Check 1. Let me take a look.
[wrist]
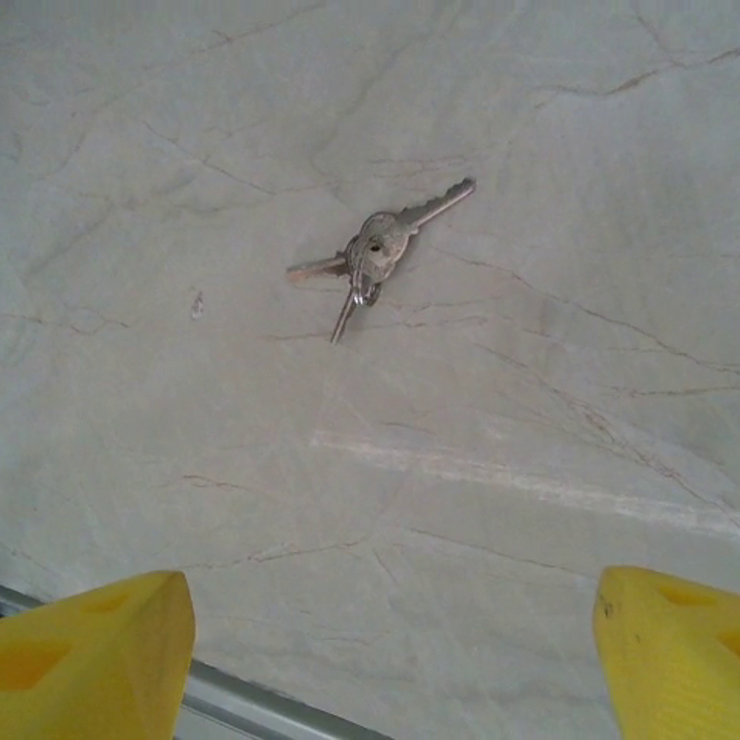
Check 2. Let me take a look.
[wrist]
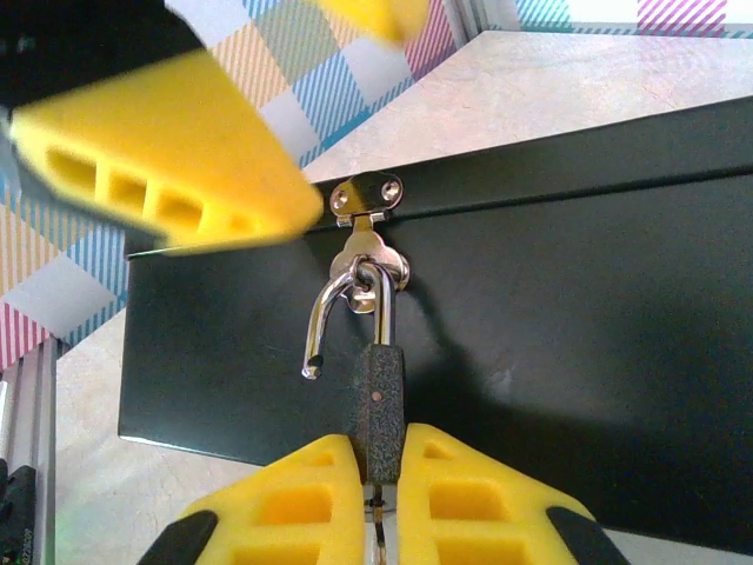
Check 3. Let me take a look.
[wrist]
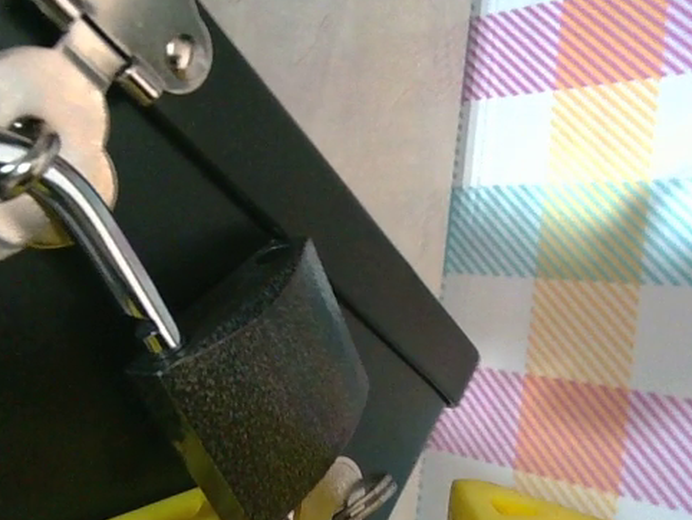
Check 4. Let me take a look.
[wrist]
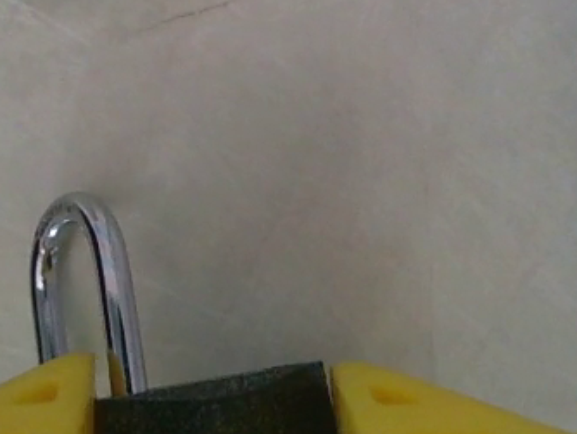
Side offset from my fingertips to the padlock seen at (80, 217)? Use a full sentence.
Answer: To be in line with the padlock seen at (80, 217), the fingertips should slide 2.2 cm left.
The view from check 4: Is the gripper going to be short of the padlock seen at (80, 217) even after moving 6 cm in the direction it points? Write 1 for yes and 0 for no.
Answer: 0
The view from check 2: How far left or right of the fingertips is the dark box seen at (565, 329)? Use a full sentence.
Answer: Seen from the wrist camera, the dark box seen at (565, 329) is offset from the fingertips by 4.1 cm right.
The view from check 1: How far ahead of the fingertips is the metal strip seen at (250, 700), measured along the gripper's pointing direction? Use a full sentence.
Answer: The axial distance from the jaws to the metal strip seen at (250, 700) is 10.3 cm.
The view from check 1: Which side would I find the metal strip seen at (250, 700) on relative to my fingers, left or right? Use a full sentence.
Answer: To line up with the metal strip seen at (250, 700), the gripper must shift left.
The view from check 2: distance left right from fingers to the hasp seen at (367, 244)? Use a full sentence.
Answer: The sideways correction needed to align the end effector with the hasp seen at (367, 244) is 0.3 cm left.
